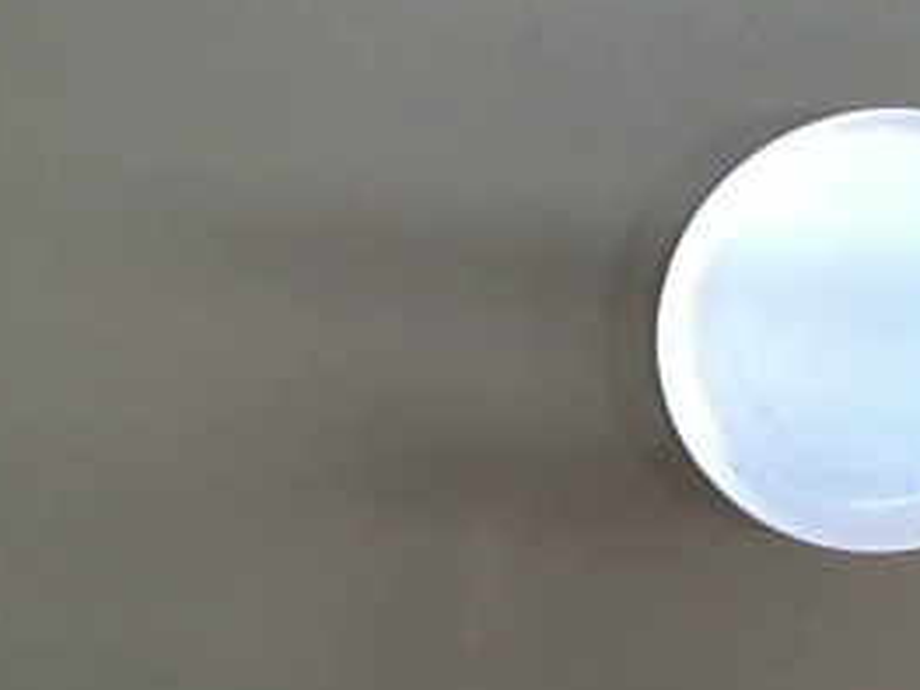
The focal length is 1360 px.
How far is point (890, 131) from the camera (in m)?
0.54
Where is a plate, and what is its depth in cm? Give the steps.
Location: (886, 313)
Edges: (885, 110), (885, 551)
Size in pixels = 551 - 110 = 441 px
True size ≈ 18.5 cm
Depth = focal length * true size / size in pixels = 1360 * 18.5 / 441 = 57.1 cm
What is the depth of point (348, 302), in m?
0.57
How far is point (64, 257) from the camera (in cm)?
56.6
